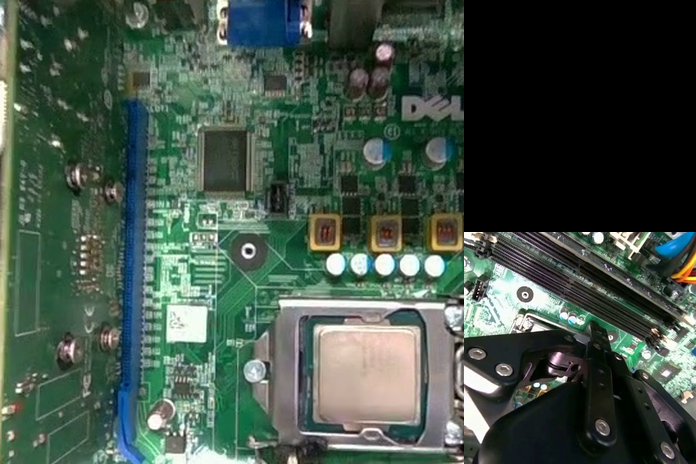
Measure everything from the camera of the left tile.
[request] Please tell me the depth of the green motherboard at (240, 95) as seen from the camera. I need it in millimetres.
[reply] It's 169 millimetres away.
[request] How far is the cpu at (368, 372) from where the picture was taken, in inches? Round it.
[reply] Approximately 6 inches.
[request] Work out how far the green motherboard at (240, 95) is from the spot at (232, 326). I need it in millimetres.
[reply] Approximately 75 millimetres.
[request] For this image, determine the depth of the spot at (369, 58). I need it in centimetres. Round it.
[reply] The spot at (369, 58) sits about 16 centimetres away.
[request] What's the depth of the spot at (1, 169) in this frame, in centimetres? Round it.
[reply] The camera is 10 centimetres from the spot at (1, 169).
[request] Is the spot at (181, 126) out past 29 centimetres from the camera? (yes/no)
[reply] no
